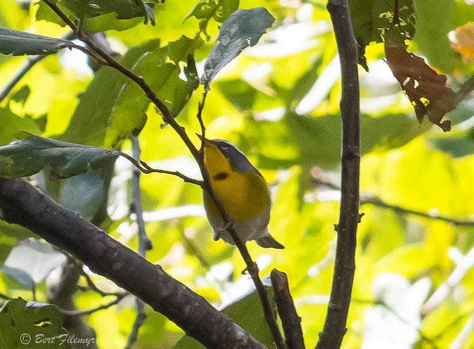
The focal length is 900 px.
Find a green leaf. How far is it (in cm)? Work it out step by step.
Pixel: (328, 137)
Endpoints: (247, 137), (428, 126)
Apparent size = √((428 − 247)² + (137 − 126)²) = 181 px
True size ≈ 14.0 cm
Distance from the camera = focal length × true size ÷ apparent size = 900 × 14.0 ÷ 181 = 69.6 cm
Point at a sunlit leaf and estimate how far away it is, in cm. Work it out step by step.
Pixel: (158, 81)
Endpoints: (105, 144), (197, 38)
Apparent size = √((197 − 105)² + (144 − 38)²) = 140 px
True size ≈ 7.7 cm
Distance from the camera = focal length × true size ÷ apparent size = 900 × 7.7 ÷ 140 = 49.5 cm
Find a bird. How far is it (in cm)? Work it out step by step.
Pixel: (237, 194)
Endpoints: (214, 139), (261, 246)
Apparent size = √((261 − 214)² + (246 − 139)²) = 117 px
True size ≈ 8.0 cm
Distance from the camera = focal length × true size ÷ apparent size = 900 × 8.0 ÷ 117 = 61.5 cm
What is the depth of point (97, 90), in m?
0.58
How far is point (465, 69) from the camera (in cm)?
75.3
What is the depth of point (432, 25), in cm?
59.6
